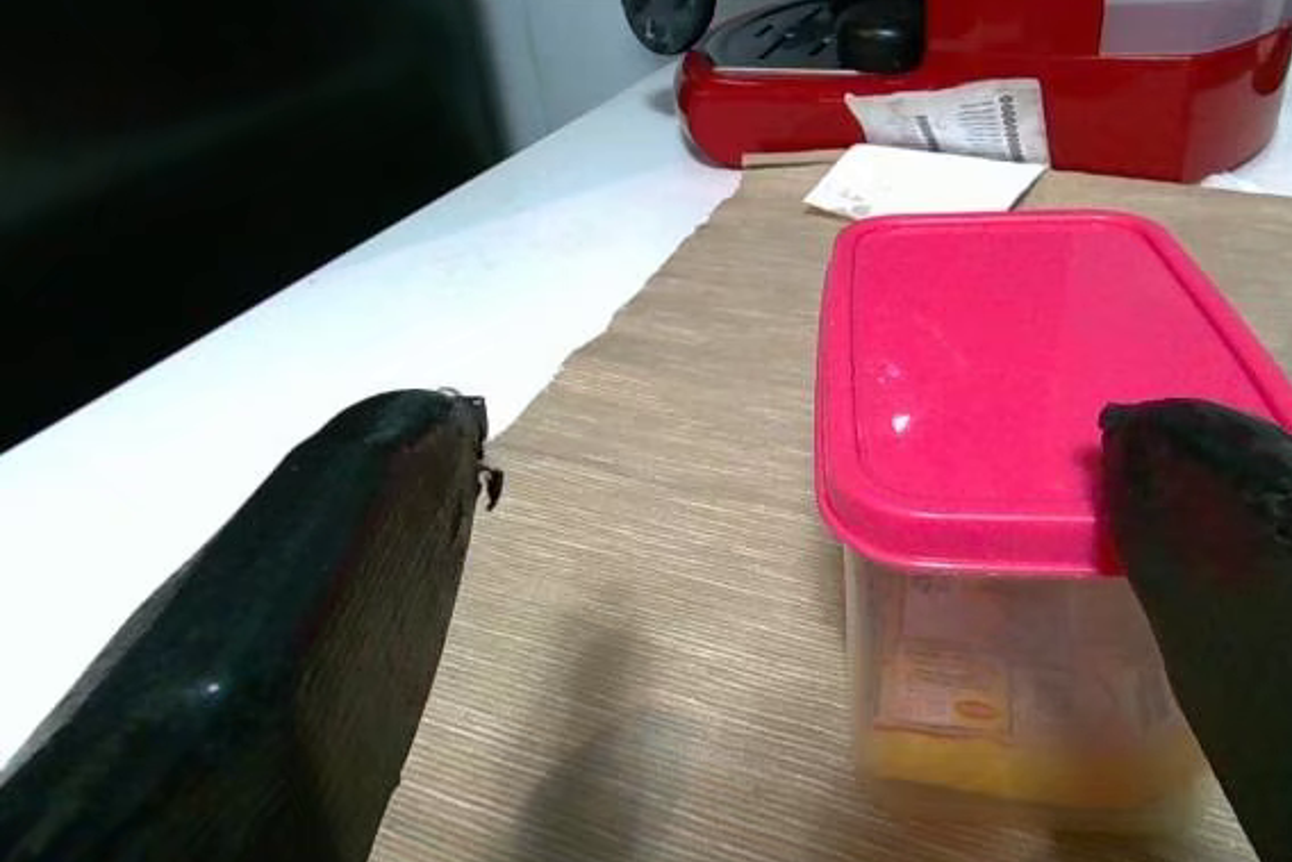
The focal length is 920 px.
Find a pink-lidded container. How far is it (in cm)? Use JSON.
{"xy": [979, 333], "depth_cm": 14.0}
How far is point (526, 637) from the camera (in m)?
0.179
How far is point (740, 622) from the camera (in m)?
0.178
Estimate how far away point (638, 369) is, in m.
0.264
